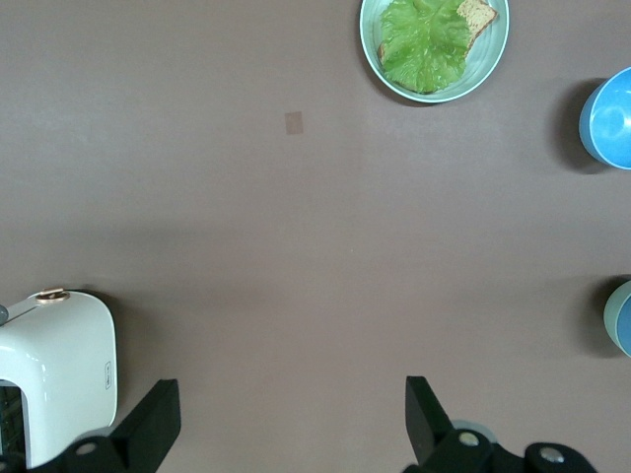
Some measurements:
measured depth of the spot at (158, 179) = 548 millimetres
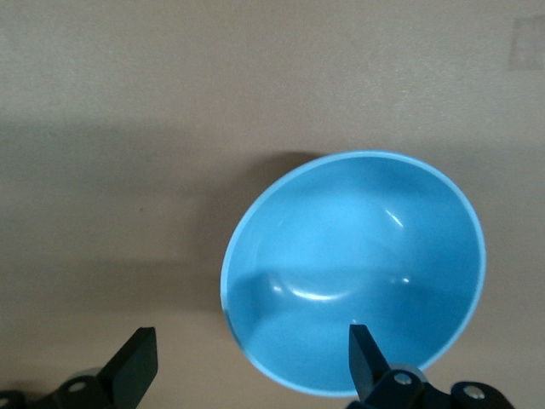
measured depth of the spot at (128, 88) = 183 millimetres
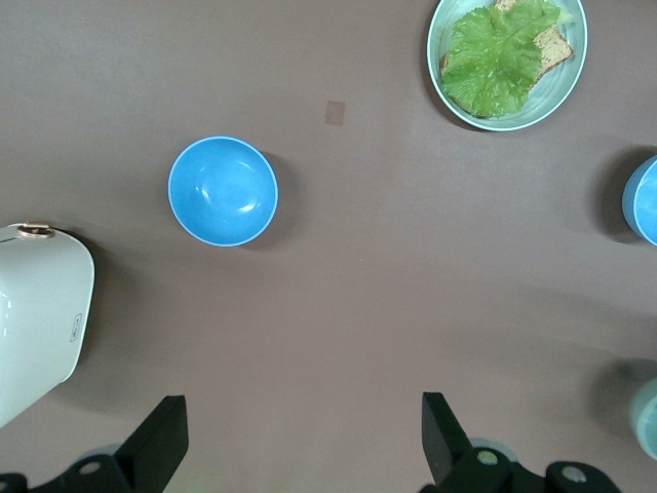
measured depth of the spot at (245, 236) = 513 millimetres
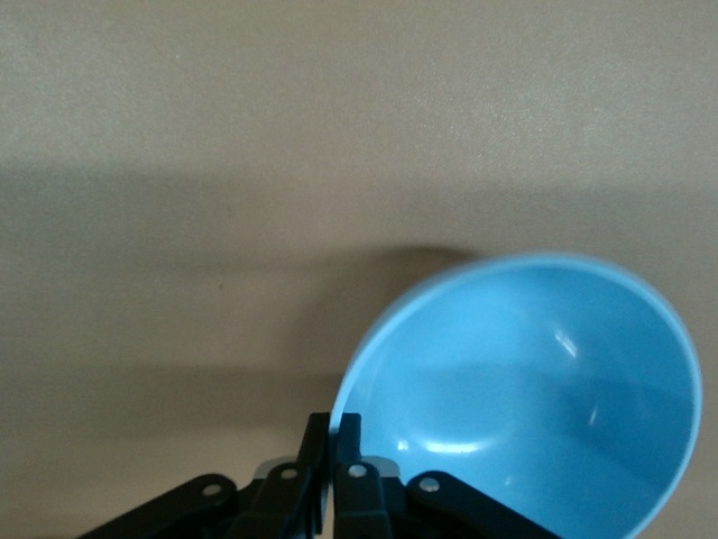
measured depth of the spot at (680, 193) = 193 millimetres
